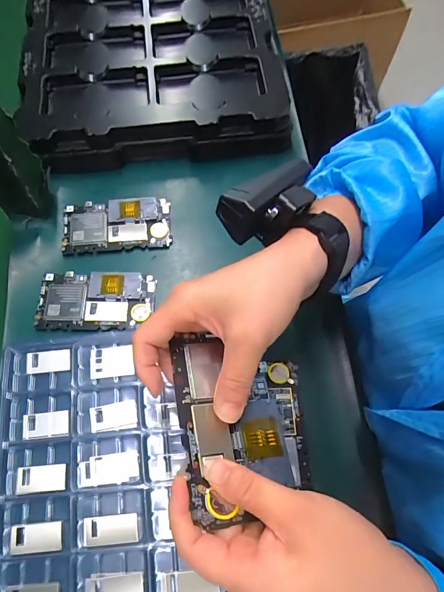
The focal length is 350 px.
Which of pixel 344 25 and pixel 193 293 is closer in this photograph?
pixel 193 293

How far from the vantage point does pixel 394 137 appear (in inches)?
11.96

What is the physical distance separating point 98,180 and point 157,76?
152mm

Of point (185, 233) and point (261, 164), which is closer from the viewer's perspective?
point (185, 233)

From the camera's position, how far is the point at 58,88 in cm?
46.3

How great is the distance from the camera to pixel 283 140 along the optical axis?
1.514 feet

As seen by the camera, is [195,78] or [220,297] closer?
[220,297]

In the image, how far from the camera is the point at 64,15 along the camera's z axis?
516 mm

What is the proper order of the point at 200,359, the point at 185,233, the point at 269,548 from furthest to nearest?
1. the point at 185,233
2. the point at 200,359
3. the point at 269,548

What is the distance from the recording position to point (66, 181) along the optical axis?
0.436 metres

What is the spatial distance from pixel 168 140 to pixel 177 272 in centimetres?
16.5

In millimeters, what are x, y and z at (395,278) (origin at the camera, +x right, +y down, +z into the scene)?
(120, -8, 270)

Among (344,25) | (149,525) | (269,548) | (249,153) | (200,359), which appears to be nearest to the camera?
(269,548)

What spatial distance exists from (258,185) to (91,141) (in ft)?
0.881

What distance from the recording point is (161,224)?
40.9 centimetres

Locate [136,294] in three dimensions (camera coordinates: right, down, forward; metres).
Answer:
(-0.095, 0.002, 0.365)

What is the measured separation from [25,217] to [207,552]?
0.386 m

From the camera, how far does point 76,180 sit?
1.445 feet

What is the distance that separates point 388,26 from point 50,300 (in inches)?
46.90

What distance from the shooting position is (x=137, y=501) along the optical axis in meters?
0.268

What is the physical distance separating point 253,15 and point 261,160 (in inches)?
8.20

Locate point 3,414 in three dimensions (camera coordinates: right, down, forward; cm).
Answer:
(-21.0, 11.3, 29.0)

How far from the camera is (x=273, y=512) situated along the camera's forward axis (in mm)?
167
